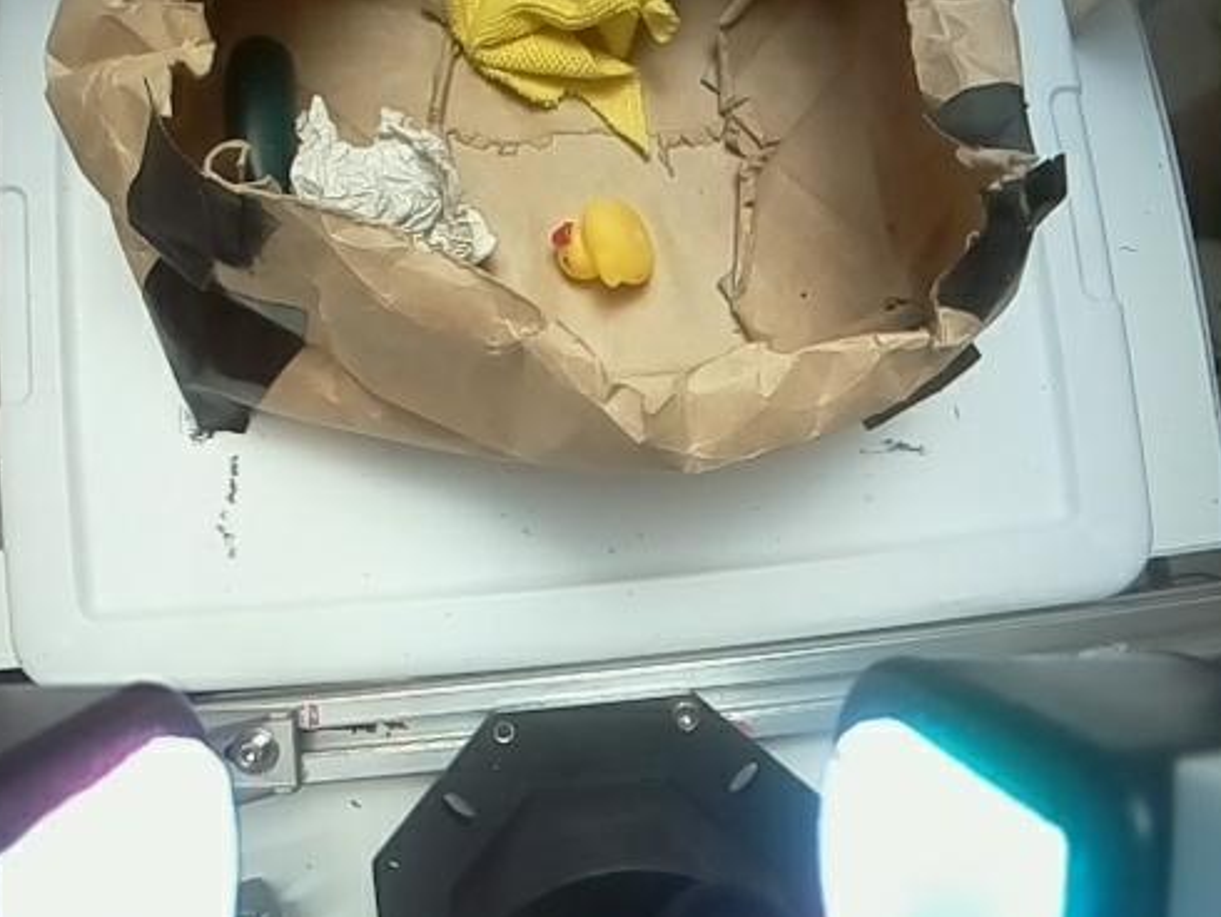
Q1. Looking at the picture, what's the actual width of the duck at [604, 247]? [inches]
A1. 1.3

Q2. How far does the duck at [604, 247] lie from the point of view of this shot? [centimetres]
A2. 27.1

